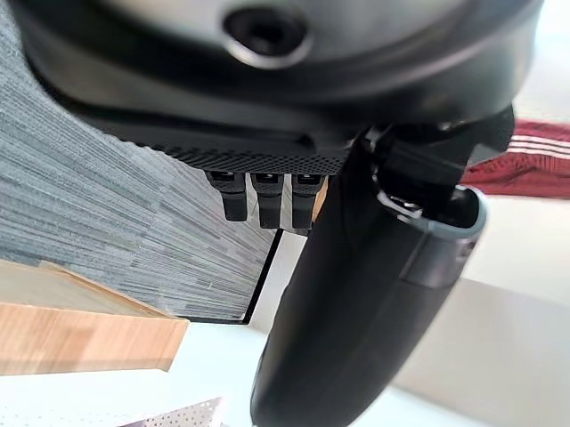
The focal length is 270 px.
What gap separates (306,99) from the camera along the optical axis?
0.161 ft

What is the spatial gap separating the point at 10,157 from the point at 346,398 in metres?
0.79

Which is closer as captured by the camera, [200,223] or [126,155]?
[126,155]

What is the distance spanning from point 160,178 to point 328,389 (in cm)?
98.1

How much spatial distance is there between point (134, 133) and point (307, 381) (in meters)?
0.08

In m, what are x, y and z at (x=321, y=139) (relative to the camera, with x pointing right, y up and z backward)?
(0.006, 0.020, -0.062)

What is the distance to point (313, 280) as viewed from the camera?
7.0 cm

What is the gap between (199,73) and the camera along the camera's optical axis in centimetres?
4.6

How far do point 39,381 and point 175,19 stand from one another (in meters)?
0.43

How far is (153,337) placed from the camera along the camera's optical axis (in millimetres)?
444

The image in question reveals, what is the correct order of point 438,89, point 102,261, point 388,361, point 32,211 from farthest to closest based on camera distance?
point 102,261, point 32,211, point 388,361, point 438,89

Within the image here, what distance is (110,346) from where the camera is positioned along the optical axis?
0.38 meters

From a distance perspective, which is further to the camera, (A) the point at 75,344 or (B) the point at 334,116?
(A) the point at 75,344

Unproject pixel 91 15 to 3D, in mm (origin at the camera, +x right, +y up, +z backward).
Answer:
(-31, 31, -39)

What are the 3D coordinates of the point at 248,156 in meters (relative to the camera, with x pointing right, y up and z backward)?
(-0.017, 0.023, -0.092)

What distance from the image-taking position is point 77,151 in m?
0.67

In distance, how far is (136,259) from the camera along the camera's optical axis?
0.87m

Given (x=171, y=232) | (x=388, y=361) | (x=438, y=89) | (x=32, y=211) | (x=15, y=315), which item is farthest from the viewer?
(x=171, y=232)

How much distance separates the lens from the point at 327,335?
0.225 feet

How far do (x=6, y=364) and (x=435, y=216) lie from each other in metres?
0.42

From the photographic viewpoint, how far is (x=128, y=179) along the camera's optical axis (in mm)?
809
